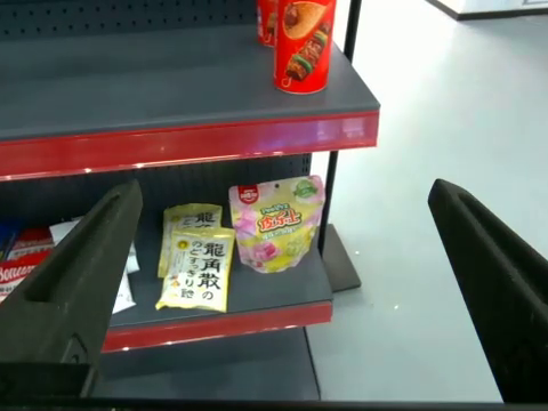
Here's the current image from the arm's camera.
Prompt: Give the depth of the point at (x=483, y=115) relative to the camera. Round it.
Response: 2.23 m.

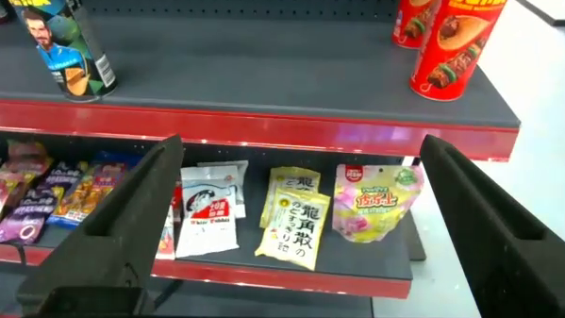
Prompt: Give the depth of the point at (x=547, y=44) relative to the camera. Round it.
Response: 2.51 m.

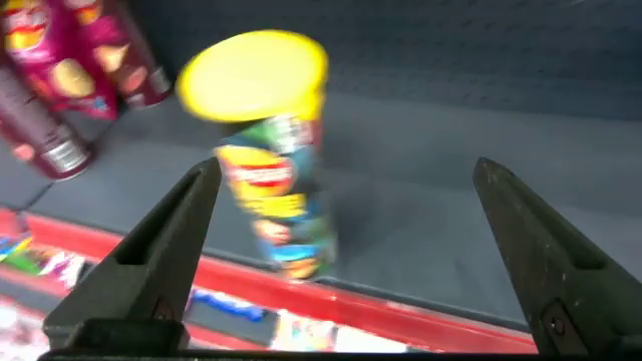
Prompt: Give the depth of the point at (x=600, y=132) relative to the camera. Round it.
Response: 0.42 m.

